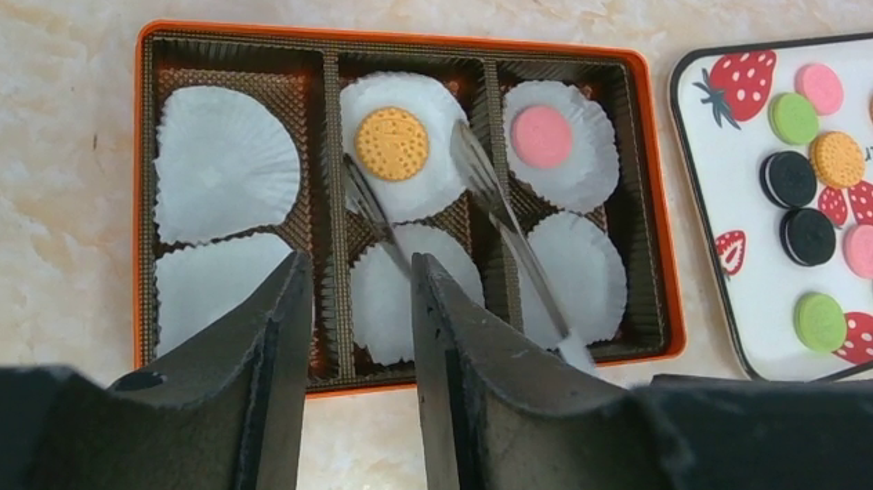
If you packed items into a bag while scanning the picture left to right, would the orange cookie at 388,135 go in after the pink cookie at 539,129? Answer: No.
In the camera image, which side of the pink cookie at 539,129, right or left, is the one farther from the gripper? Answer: Right.
